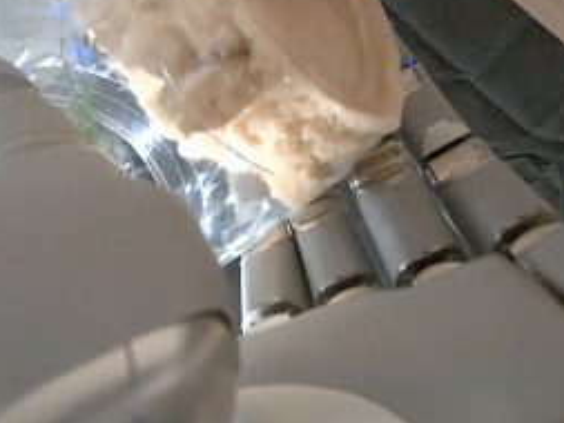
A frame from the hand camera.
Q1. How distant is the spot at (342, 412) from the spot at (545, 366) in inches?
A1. 0.9 inches

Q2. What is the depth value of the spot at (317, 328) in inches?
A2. 2.8 inches

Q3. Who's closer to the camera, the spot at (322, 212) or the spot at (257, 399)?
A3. The spot at (257, 399)

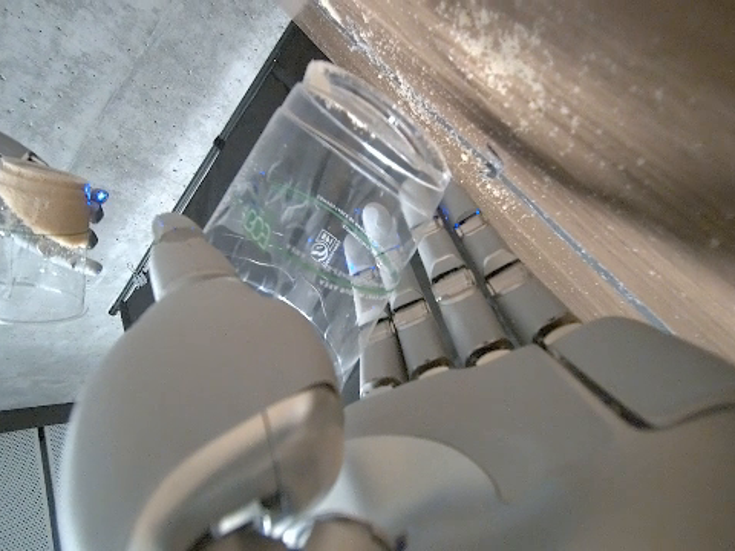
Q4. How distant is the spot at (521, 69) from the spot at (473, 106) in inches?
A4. 2.6 inches

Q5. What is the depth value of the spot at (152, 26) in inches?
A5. 29.3 inches

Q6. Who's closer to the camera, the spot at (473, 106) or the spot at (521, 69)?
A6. The spot at (521, 69)

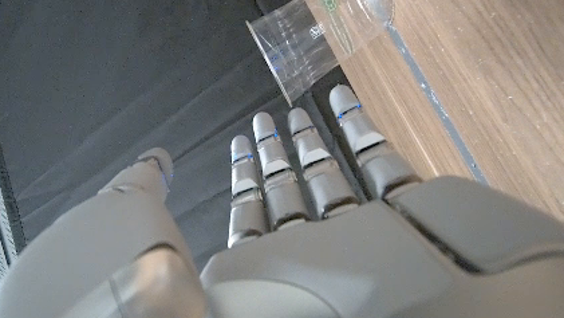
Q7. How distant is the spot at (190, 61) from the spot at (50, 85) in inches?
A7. 16.0 inches

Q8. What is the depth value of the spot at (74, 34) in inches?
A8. 27.2 inches

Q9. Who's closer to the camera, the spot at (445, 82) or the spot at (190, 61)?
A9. The spot at (445, 82)

